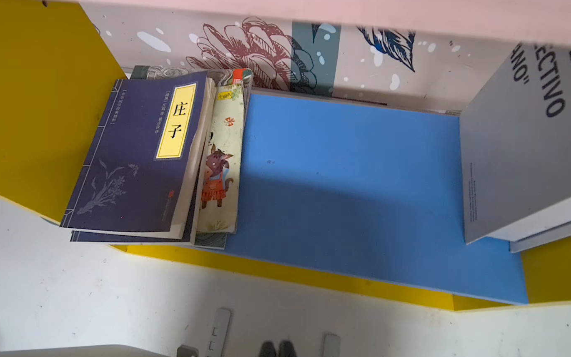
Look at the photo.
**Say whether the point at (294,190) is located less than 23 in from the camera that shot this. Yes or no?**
Yes.

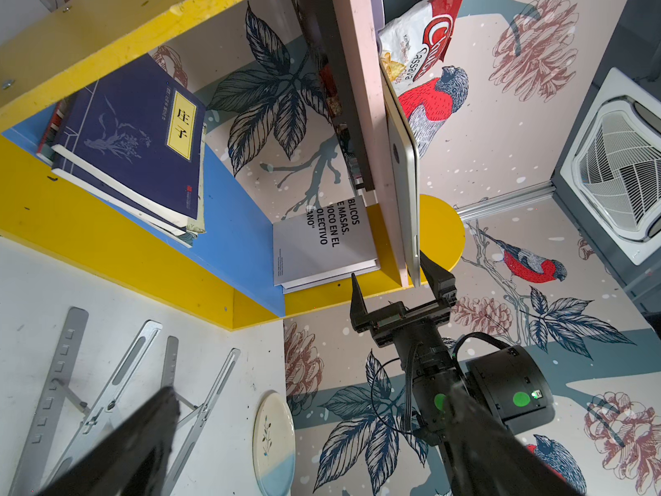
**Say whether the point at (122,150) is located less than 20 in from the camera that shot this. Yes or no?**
Yes.

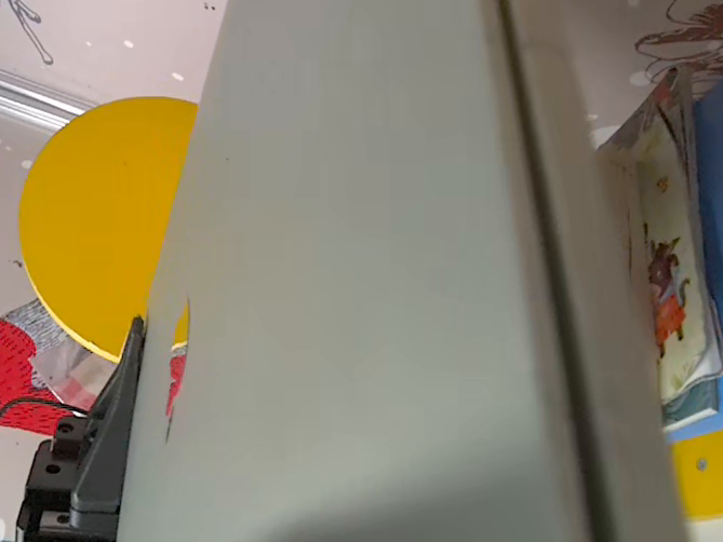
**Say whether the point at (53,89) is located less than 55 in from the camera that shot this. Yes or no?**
Yes.

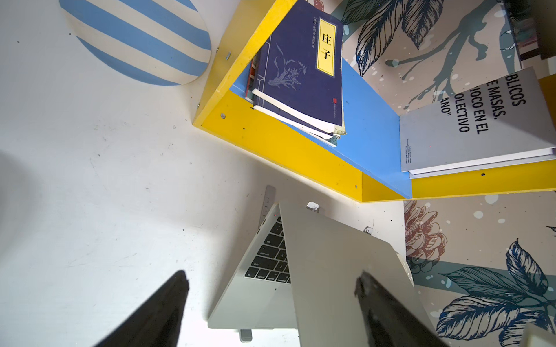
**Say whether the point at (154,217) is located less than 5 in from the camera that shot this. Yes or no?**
No.

